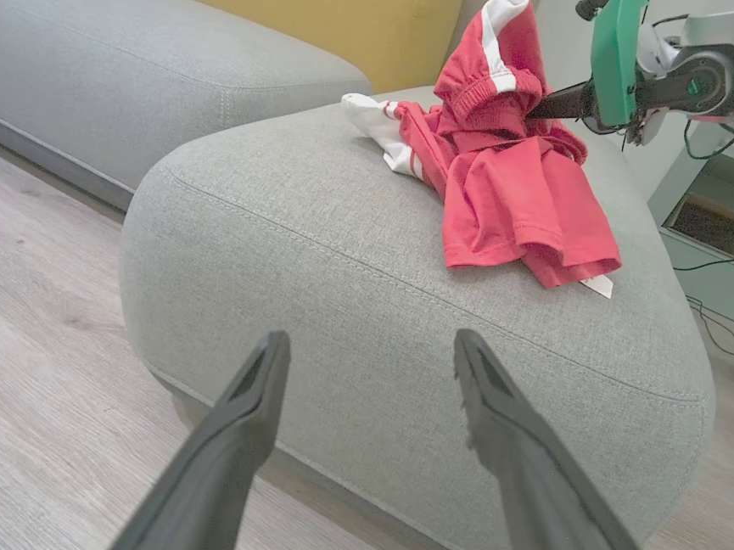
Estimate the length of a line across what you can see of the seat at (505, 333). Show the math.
Actual span: about 51.2 cm
Edge pixels: (179, 148), (705, 447)
Span in pixels = sqrt((705 - 179)^2 + (447 - 148)^2) = 605 px
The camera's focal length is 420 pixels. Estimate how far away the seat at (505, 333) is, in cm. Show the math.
Depth = focal length * actual span / span in pixels = 420 * 51.2 / 605 = 35.5 cm
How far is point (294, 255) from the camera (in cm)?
33.2
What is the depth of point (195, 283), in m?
0.365
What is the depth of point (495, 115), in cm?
35.6
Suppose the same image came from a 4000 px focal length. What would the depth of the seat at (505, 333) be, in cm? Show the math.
Depth = focal length * actual span / span in pixels = 4000 * 51.2 / 605 = 338.5 cm
